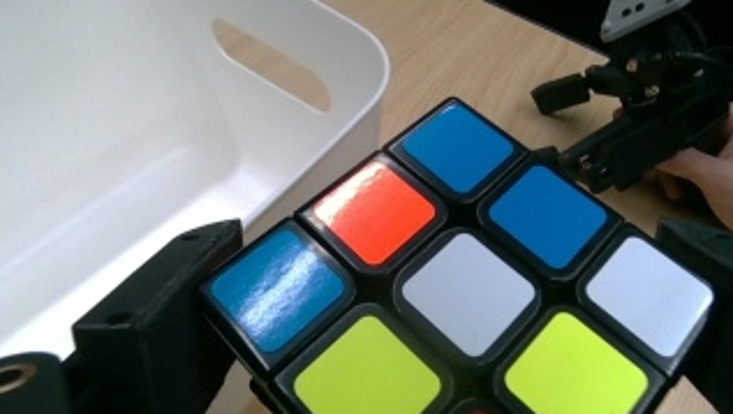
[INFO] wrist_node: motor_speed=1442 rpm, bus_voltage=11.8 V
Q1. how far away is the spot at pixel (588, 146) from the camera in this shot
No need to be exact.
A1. about 297 mm

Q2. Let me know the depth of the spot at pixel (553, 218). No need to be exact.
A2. about 78 mm

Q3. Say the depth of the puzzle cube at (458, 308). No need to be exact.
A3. about 72 mm

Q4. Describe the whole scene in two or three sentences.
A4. A puzzle cube with blue, red, white and yellow-green stickers sits between black gripper fingers in the foreground. A white plastic container with a handle slot is on the left, resting on a light wooden surface. At the upper right, part of a hand is visible by a black mechanical device.

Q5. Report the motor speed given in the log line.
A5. 1442 rpm

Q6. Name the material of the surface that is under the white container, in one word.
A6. Wood

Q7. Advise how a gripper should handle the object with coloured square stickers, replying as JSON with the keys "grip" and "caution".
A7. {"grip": "Hold it firmly by two opposite sides with even pressure", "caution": "Avoid twisting, since its layers may turn"}

